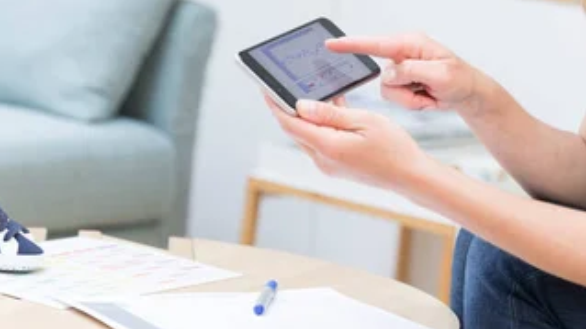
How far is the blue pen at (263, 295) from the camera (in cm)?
155.2
